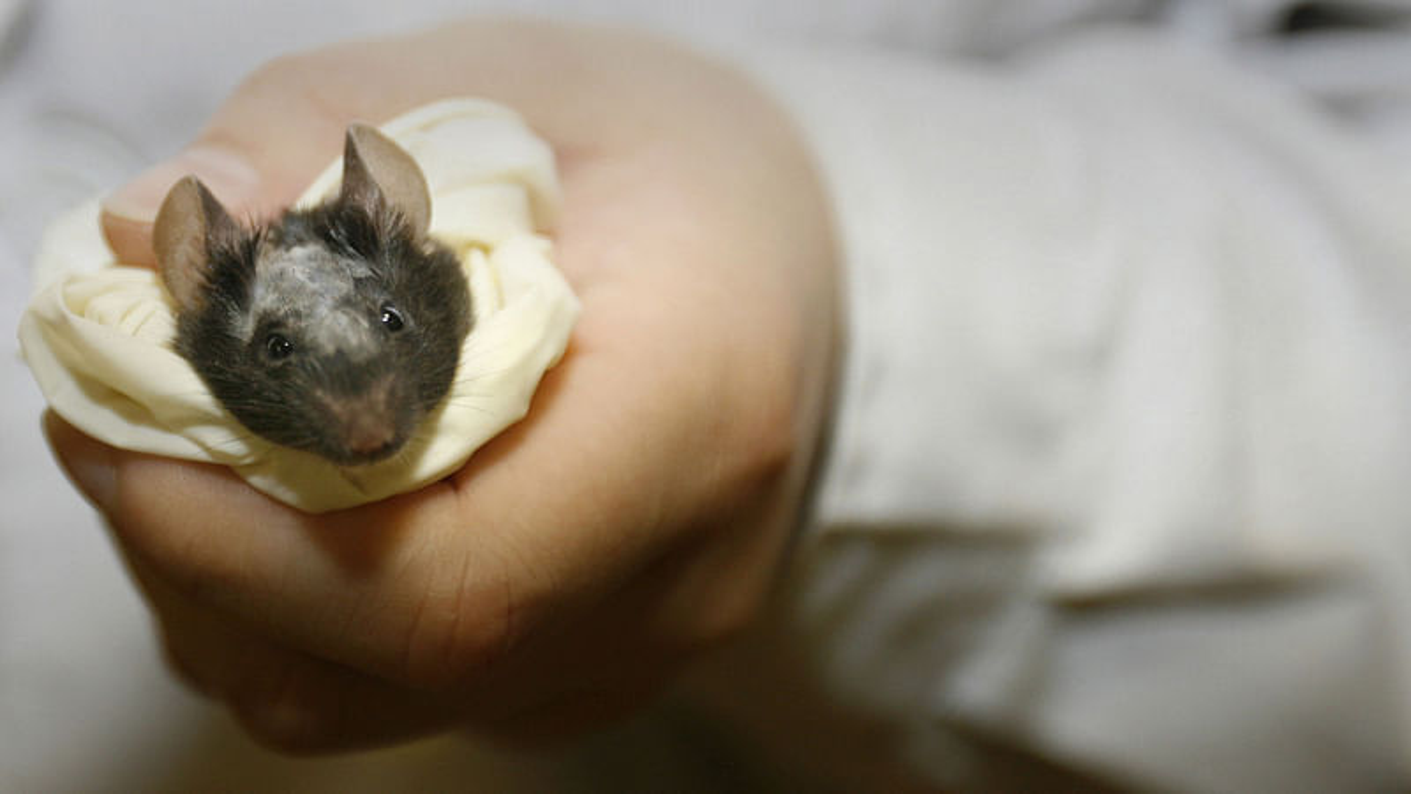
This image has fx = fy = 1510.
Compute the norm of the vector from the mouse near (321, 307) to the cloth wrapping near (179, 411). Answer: roughly 1.7 cm
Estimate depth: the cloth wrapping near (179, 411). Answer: roughly 14.3 cm
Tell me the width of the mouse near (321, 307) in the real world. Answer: roughly 3.1 cm
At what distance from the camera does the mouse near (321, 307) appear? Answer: roughly 14.5 cm
